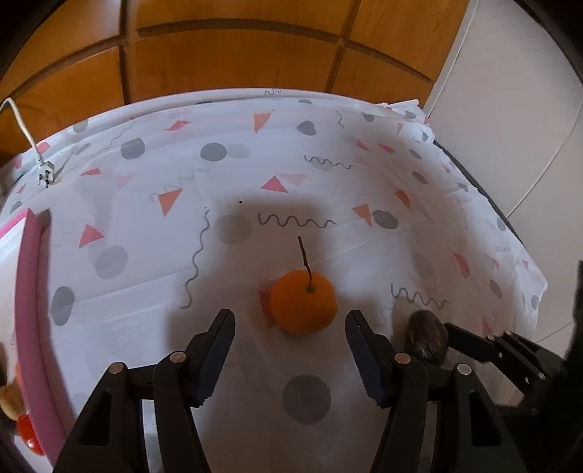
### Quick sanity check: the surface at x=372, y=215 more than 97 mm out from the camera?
Yes.

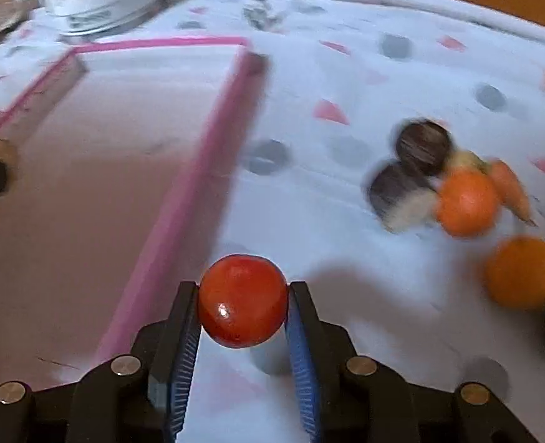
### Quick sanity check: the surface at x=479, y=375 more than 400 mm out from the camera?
No.

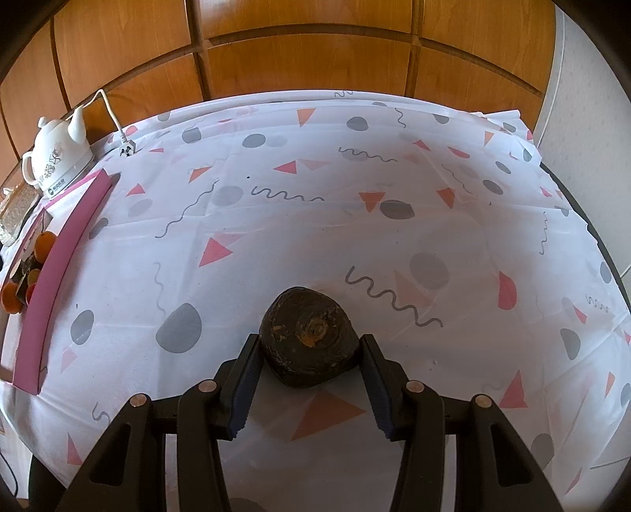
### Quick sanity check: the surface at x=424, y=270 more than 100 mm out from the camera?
Yes.

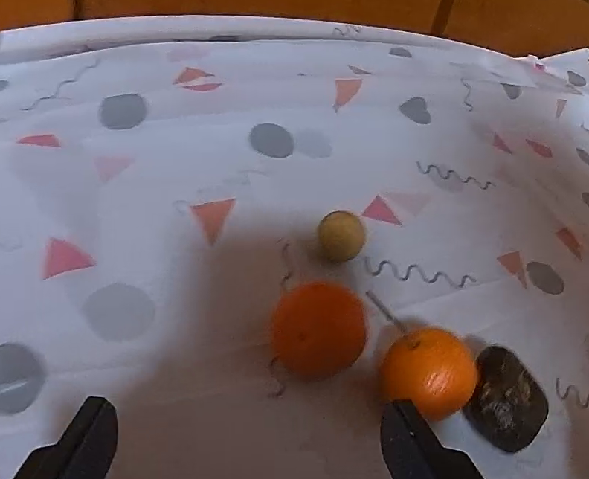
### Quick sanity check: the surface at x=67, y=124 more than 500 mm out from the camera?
No.

